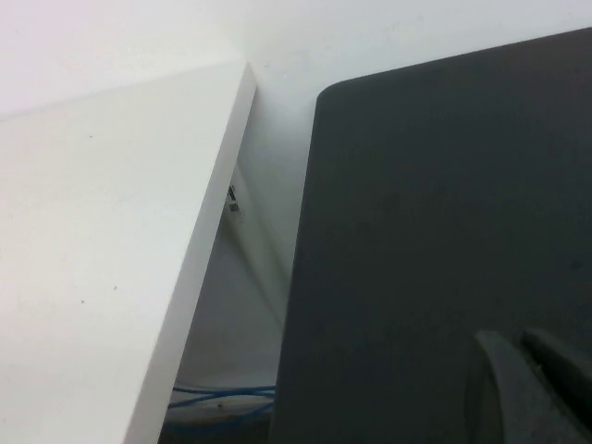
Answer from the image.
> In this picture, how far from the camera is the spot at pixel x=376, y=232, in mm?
449 millimeters
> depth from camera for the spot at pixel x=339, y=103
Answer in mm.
581 millimeters
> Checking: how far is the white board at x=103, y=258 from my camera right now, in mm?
472 millimeters
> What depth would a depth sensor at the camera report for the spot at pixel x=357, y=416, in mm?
324 millimeters
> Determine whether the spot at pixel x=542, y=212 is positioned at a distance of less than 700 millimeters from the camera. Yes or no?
Yes
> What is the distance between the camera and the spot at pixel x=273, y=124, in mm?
676 millimeters
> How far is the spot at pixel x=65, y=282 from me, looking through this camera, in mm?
465 millimeters
